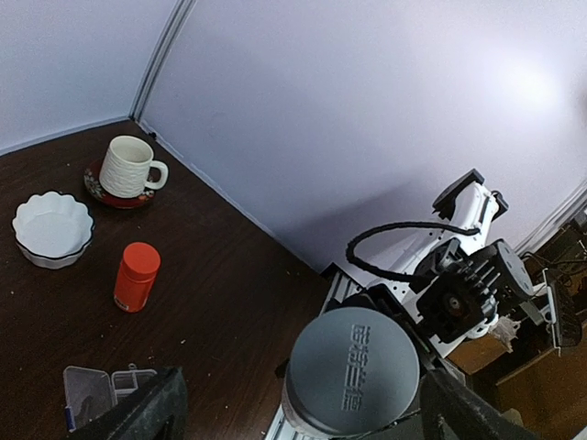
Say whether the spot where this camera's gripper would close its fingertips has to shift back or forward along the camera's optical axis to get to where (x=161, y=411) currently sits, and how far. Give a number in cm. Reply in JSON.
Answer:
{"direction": "back", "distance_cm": 1.7}

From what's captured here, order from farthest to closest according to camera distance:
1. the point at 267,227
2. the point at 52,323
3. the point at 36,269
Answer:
the point at 267,227 > the point at 36,269 > the point at 52,323

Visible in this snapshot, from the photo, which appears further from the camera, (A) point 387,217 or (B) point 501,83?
(A) point 387,217

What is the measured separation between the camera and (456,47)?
49.9 cm

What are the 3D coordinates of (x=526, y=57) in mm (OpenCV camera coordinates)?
(464, -354, 451)

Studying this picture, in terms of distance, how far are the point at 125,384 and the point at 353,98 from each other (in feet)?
2.16

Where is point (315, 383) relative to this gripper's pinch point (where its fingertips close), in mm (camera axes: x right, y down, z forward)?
(4, 3, 10)

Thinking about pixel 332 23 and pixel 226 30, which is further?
pixel 226 30

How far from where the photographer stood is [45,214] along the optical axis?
38.9cm

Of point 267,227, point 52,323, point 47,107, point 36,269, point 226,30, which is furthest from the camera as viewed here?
point 267,227

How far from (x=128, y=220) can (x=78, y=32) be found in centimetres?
40.8

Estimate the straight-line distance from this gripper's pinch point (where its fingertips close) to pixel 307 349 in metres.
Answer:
0.02

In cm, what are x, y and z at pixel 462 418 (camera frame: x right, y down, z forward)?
(4.4, 5.1, 6.5)

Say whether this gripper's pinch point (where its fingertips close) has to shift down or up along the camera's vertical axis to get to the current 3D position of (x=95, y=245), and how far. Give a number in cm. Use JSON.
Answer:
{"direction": "up", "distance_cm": 2.6}

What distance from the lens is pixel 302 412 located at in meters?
0.10

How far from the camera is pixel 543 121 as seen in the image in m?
0.49

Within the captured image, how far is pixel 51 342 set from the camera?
29.7cm

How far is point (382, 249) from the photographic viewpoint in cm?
74.4

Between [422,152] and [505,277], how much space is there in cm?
46.9

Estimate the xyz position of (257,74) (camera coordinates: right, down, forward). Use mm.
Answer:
(-104, -360, 654)

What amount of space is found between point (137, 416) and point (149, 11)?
2.643ft

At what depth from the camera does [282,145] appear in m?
0.71

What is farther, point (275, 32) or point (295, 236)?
point (295, 236)

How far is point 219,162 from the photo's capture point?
2.554 feet

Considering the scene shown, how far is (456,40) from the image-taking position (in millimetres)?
493

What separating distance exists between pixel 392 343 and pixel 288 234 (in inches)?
27.16

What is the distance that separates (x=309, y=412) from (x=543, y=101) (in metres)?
0.71
